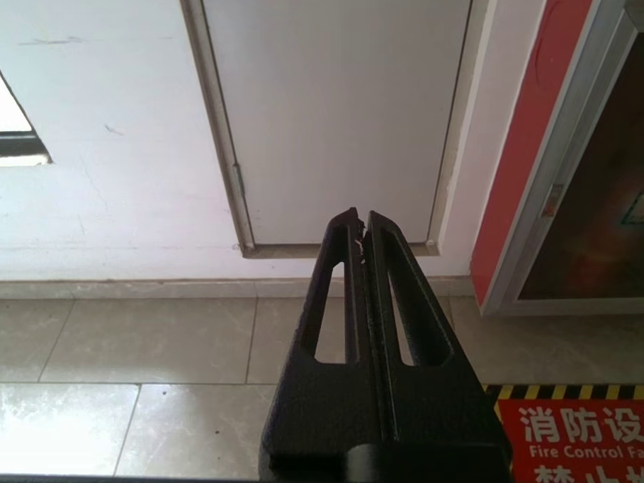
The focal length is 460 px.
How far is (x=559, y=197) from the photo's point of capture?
36.14 inches

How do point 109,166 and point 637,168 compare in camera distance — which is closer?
point 637,168

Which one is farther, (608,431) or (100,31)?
(608,431)

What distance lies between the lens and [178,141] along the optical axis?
1064mm

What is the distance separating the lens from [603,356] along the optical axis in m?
1.275

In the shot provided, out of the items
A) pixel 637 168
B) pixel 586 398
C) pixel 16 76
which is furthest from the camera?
pixel 586 398

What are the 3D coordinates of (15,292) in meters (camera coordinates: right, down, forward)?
(-0.984, 0.163, 1.481)

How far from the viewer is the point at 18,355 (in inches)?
53.67

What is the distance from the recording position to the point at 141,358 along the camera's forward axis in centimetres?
134.0

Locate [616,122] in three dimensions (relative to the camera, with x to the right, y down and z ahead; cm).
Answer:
(50.9, -20.6, 79.7)

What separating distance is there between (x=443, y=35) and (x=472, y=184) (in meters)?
0.370

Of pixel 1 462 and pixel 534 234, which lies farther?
pixel 1 462

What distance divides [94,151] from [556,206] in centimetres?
103.1

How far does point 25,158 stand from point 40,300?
0.575 meters

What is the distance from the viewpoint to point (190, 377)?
1293 millimetres

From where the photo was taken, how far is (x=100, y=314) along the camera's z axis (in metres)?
1.450

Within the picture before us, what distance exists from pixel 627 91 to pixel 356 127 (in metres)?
0.519

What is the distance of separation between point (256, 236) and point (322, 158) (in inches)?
12.95

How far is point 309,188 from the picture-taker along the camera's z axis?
1193 mm

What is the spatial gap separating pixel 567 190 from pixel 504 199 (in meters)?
0.154

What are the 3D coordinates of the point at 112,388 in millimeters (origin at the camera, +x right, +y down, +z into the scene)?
(-582, 408, 1279)

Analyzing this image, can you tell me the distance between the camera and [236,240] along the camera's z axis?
129.6 centimetres

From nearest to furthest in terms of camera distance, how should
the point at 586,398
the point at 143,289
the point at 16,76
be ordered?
the point at 16,76 < the point at 586,398 < the point at 143,289
